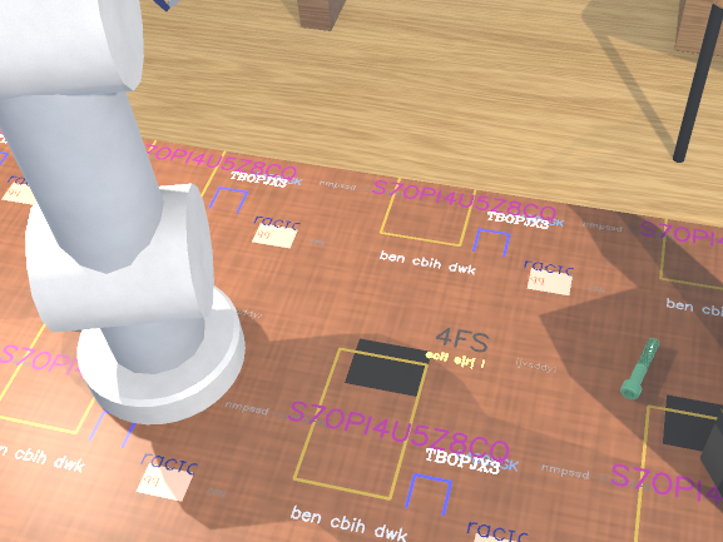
Depth of the bolt @ (639,371) from the viewer? No need to be exact.
approximately 0.7 m

What's the depth to pixel (202,342)? No need to be exact.
approximately 0.8 m

Camera-wise, pixel (635,150) or pixel (198,373), which is closer?
pixel (198,373)

Would you say pixel (490,33) sits under 5 m away from the camera?
yes

Verify: pixel (648,476) has smaller depth from the camera than pixel (635,10).
yes

Between pixel (635,10) and pixel (198,373), how far is it? No need to be exact.
approximately 2.2 m

